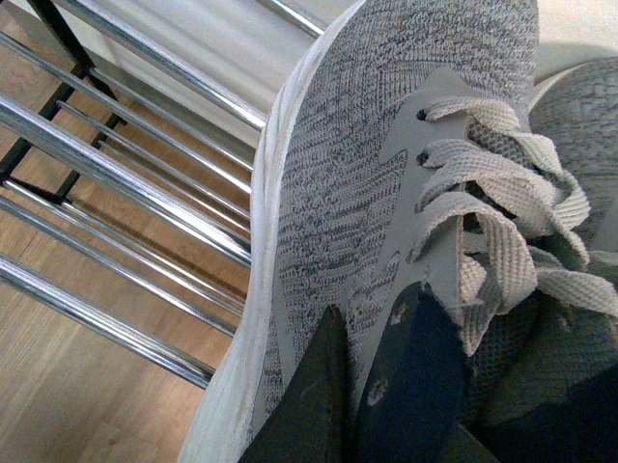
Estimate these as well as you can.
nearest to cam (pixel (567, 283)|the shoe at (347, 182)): pixel (567, 283)
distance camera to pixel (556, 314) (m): 0.082
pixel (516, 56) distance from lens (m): 0.114
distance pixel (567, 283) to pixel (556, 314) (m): 0.010
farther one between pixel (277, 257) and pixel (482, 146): pixel (277, 257)
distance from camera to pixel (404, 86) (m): 0.111
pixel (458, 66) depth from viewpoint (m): 0.111
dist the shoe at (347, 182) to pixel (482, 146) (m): 0.036
